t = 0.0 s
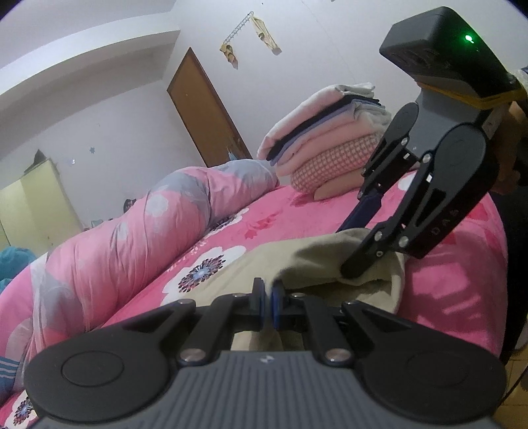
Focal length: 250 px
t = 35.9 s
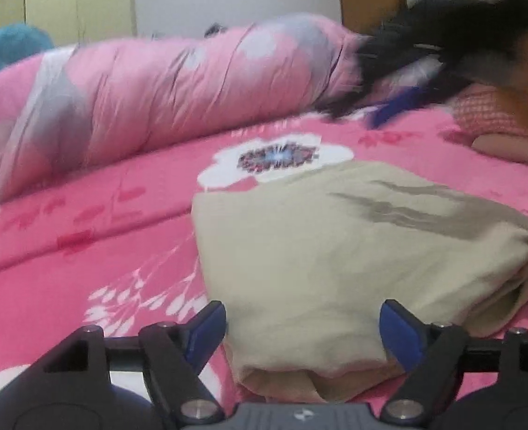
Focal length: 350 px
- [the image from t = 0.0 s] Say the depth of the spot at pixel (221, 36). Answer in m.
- 1.62 m
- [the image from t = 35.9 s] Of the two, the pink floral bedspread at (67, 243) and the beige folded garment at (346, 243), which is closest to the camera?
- The beige folded garment
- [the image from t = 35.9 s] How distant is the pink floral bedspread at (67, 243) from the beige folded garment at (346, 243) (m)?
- 0.31 m
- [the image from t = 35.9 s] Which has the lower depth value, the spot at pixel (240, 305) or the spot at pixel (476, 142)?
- The spot at pixel (240, 305)
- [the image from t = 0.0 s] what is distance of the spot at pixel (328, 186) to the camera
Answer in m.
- 0.61 m
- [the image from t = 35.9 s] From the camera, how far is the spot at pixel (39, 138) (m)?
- 0.54 m
